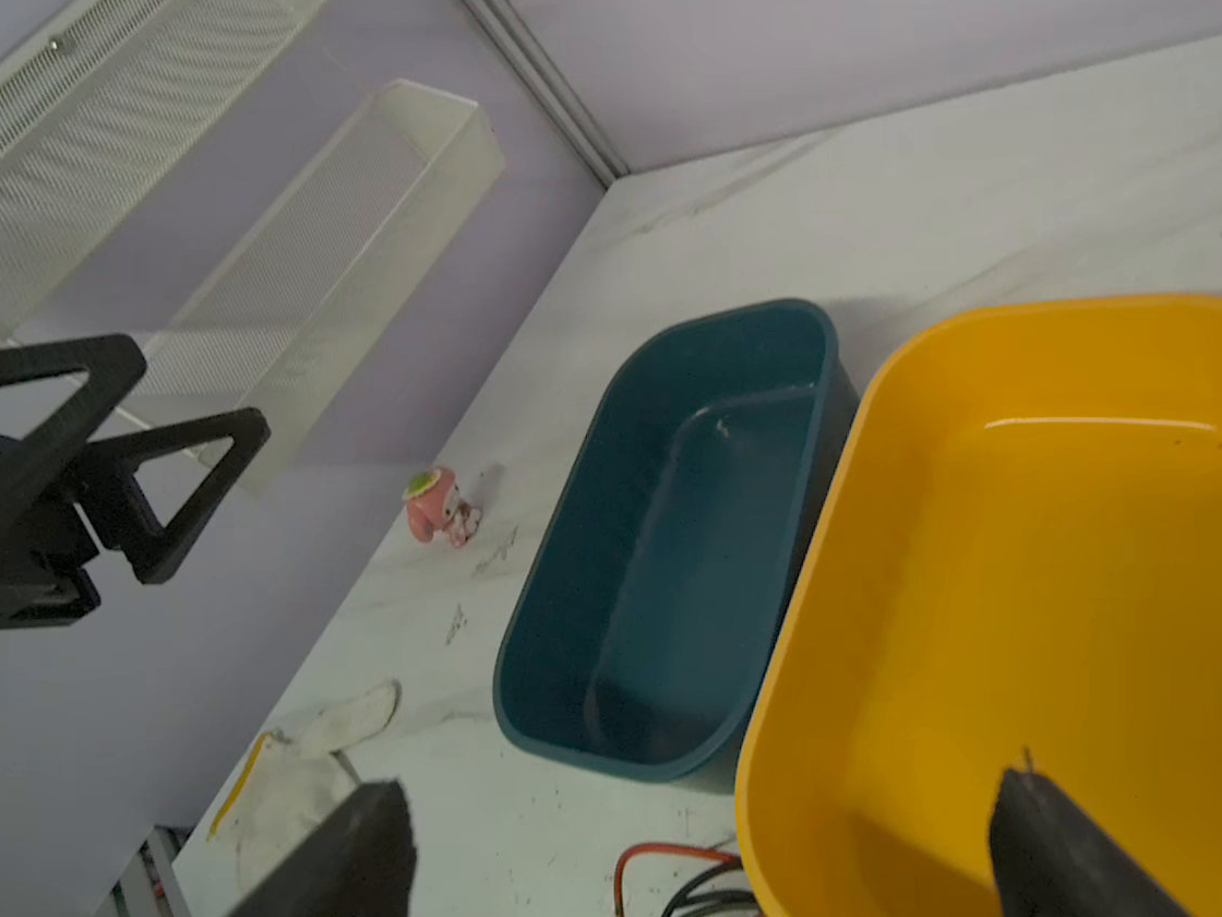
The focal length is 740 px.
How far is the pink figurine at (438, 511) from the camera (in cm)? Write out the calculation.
Actual size: about 6.5 cm
Opposite edges: (414, 476), (462, 546)
Size in pixels = sqrt((462 - 414)^2 + (546 - 476)^2) = 85 px
Distance = focal length * actual size / size in pixels = 740 * 6.5 / 85 = 56.6 cm
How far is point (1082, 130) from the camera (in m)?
0.452
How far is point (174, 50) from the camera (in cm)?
45.3
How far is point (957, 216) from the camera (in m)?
0.473
